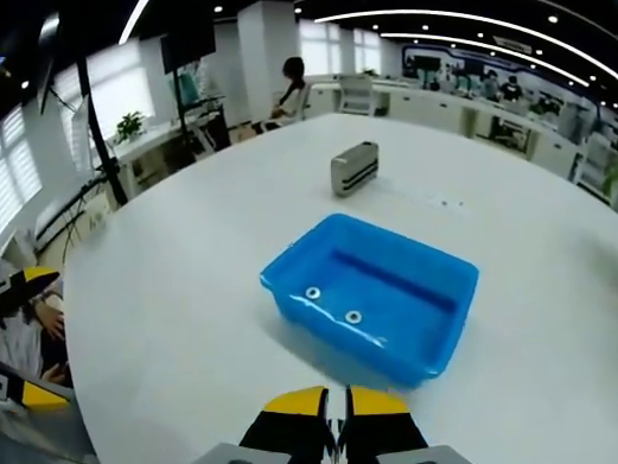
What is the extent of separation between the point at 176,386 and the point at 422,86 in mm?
5915

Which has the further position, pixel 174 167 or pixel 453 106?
pixel 174 167

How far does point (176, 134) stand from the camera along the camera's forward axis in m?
1.742

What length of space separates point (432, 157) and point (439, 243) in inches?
13.97

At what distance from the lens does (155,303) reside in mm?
270

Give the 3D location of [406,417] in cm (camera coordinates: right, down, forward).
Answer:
(3.3, 6.4, 6.5)

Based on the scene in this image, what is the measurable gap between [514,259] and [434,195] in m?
0.183

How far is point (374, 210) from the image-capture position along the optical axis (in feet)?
1.226

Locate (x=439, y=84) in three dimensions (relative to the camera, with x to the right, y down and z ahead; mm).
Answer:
(2615, -3264, 4149)

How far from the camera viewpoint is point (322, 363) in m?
0.193

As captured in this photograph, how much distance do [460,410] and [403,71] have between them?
21.462 feet

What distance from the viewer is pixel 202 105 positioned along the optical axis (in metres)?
1.513

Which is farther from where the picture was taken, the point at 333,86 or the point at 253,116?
the point at 253,116

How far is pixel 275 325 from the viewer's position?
230 mm

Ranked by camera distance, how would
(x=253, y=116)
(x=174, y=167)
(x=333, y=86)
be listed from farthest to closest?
(x=253, y=116) > (x=333, y=86) > (x=174, y=167)

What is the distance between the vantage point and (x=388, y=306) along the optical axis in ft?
0.755

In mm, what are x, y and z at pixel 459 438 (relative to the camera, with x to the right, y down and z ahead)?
(114, 156, 116)

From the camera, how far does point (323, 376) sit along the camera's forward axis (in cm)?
18.3

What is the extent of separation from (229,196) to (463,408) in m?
0.482

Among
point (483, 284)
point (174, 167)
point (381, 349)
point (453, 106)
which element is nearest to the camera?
point (381, 349)

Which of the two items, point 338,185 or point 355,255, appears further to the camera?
point 338,185

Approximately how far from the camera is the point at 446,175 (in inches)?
18.40

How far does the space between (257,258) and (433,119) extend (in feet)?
8.294
